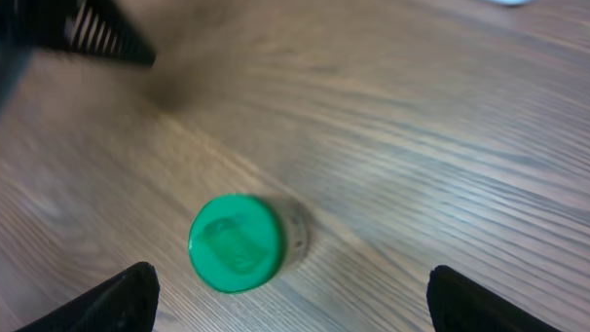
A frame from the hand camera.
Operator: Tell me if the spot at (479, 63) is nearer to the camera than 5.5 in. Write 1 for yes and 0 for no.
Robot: 0
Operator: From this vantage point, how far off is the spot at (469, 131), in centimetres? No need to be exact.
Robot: 26 cm
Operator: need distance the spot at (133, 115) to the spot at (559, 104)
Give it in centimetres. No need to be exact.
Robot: 41 cm
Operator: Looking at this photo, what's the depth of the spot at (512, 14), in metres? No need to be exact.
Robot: 0.27 m
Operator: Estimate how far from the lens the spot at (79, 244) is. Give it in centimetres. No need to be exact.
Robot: 35 cm
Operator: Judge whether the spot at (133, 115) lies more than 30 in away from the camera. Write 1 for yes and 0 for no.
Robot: 0
